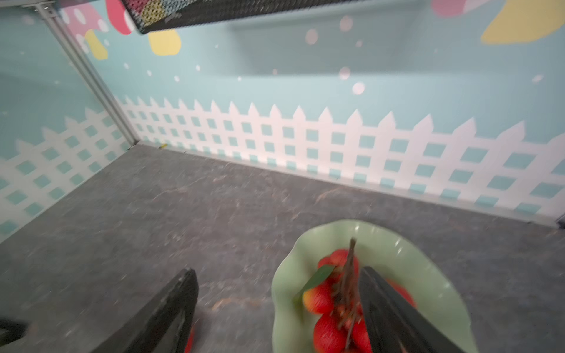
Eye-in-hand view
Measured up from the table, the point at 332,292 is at 6.4 centimetres.
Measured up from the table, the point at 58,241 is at 0.0 centimetres.
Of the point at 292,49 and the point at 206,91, the point at 206,91 is lower.
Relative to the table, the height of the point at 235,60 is 24.2 centimetres.
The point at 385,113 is 15.0 centimetres above the table.
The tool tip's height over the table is 25.2 centimetres.
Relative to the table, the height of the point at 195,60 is 24.5 centimetres.
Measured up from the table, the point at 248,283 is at 0.0 centimetres.
